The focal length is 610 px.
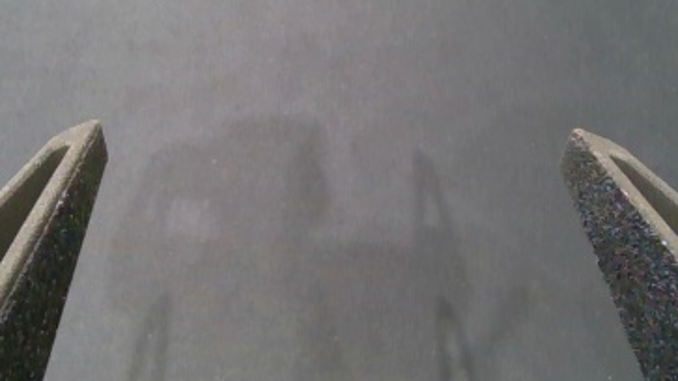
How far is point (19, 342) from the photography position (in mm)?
80

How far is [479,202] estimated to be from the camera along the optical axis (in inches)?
9.58

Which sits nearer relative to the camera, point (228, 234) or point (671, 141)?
point (228, 234)

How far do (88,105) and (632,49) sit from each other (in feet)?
0.780

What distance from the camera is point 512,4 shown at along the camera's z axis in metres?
0.281

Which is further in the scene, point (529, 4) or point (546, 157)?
point (529, 4)

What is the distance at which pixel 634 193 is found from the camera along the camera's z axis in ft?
0.352

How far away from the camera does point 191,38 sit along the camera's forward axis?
10.10 inches

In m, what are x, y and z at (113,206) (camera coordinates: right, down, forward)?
(-0.087, 0.006, 0.226)

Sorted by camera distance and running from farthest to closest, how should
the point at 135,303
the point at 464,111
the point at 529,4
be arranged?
1. the point at 529,4
2. the point at 464,111
3. the point at 135,303

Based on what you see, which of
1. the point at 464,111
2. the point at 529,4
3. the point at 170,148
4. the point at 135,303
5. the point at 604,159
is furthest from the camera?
the point at 529,4

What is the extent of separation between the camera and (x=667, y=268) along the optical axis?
0.095 m

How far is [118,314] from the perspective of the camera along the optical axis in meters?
0.212

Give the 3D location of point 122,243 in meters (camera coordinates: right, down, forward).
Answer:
(-0.081, 0.020, 0.221)

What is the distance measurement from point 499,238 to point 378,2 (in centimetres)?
11.7

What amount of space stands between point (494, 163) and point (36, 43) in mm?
199

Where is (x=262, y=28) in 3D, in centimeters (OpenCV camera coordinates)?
(-3.4, -7.1, 26.2)

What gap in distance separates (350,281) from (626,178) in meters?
0.129

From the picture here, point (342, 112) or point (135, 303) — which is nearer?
point (135, 303)

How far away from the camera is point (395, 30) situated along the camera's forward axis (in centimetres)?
26.9

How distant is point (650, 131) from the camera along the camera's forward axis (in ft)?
0.867

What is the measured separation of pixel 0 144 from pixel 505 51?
21.6 cm

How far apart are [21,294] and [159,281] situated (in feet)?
0.464
